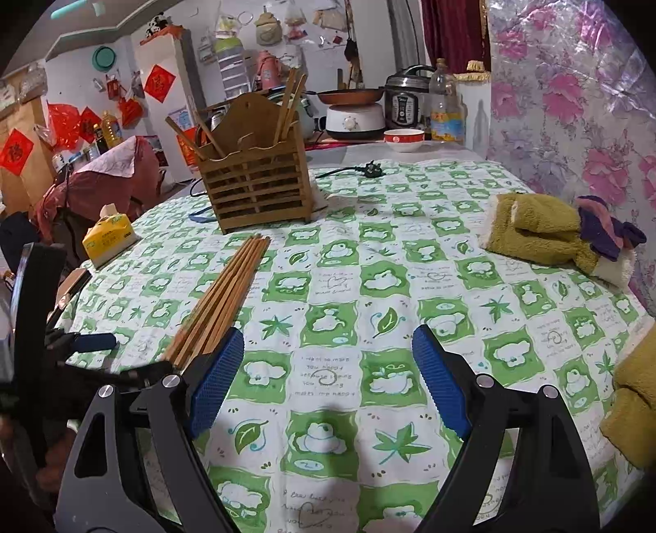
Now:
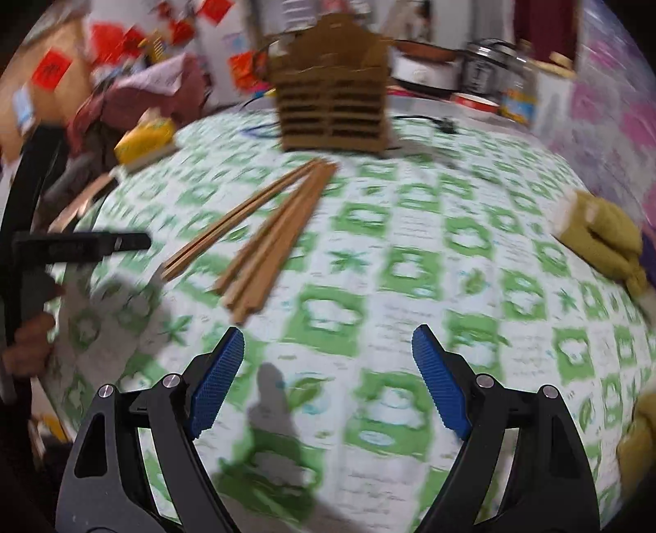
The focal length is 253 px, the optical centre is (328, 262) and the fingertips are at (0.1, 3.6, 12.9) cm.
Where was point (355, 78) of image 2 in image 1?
[270, 155]
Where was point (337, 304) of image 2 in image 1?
[268, 363]
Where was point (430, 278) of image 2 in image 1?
[346, 327]
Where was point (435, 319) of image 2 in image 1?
[353, 361]
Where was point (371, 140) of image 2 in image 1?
[295, 208]
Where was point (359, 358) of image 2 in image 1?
[288, 404]
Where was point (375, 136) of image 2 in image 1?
[298, 203]
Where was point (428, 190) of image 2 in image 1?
[347, 244]
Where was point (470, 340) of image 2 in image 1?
[387, 373]
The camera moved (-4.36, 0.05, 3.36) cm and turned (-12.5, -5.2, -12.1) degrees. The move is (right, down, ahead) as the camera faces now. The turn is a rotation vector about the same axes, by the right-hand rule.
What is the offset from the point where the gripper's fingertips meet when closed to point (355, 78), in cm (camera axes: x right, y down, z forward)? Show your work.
Same point in image 1: (270, 155)
Lens distortion: too large to triangulate
Depth ≈ 23.0 cm
Right of the camera ≈ 3.0 cm
Down from the camera ≈ -21.0 cm
Offset = (right, down, depth) - fingertips = (3.0, -21.0, 23.0) - (0.1, 3.6, 12.9) = (2.9, -24.6, 10.1) cm
Between the fingers? no
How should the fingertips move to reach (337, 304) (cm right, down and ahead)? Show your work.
Same point in image 1: (268, 363)
Lens distortion: too large to triangulate
Depth ≈ 15.2 cm
Right of the camera = (x - centre x) * depth / focal length = (337 - 328) * 15.2 / 253 = 0.5 cm
Down from the camera = (y - centre y) * depth / focal length = (304 - 262) * 15.2 / 253 = 2.5 cm
Offset = (right, down, depth) - fingertips = (0.5, 2.5, 15.2) - (0.1, 3.6, 12.9) = (0.4, -1.1, 2.3) cm
Between the fingers? no
